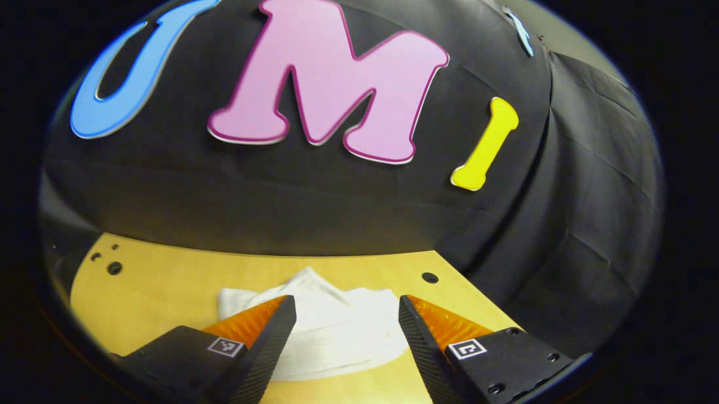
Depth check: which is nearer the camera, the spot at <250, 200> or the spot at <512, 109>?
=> spot at <250, 200>
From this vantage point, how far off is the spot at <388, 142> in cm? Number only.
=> 37.1
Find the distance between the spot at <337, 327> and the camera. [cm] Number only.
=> 32.5
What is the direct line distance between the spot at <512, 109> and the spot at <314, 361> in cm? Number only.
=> 81.3
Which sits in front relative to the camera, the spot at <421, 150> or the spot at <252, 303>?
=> spot at <252, 303>
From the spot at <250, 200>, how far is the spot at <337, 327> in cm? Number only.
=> 31.4
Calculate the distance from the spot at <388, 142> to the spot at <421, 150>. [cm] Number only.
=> 8.2
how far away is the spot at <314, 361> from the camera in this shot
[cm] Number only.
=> 24.5
